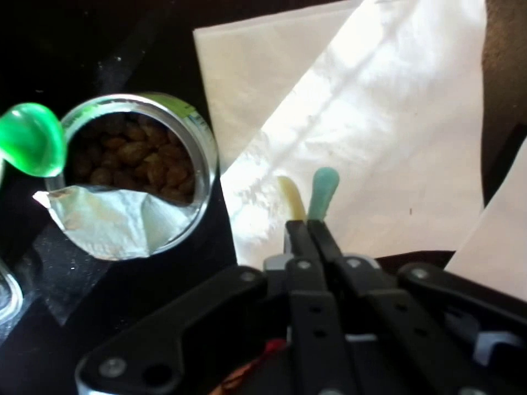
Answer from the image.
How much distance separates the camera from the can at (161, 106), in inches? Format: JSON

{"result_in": 8}

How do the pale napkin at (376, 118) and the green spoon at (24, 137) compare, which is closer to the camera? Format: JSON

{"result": "green spoon"}

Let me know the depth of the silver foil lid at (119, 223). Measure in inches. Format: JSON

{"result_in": 8}

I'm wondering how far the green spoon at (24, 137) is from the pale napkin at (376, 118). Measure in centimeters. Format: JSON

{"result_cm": 20}

